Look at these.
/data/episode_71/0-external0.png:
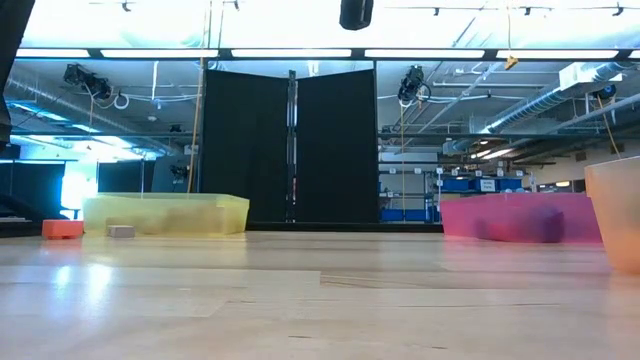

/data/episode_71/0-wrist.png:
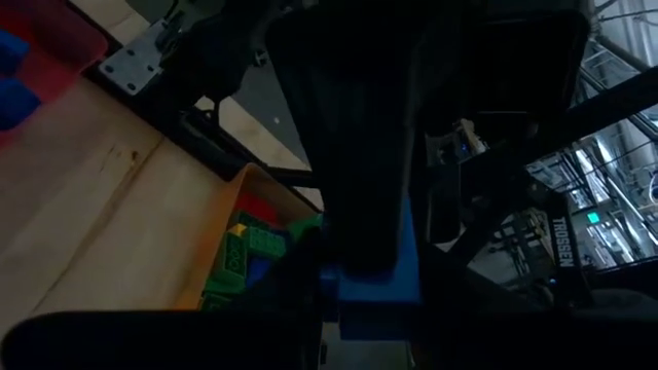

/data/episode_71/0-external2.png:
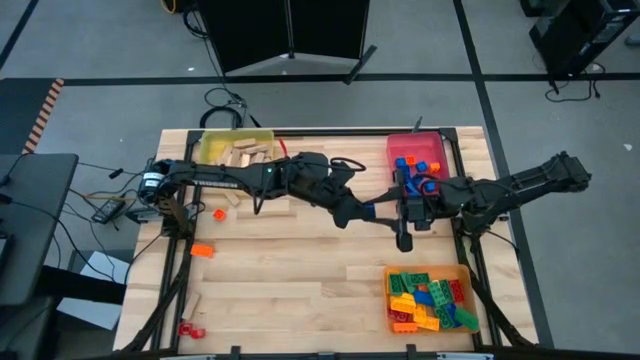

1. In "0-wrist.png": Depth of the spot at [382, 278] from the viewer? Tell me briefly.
3.3 inches.
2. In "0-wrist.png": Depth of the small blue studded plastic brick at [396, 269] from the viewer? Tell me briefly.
Estimated at 3.3 inches.
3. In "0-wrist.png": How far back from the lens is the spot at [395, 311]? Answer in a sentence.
The spot at [395, 311] sits about 3.2 inches away.
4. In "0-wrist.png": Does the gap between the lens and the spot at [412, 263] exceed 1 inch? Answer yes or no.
Yes.
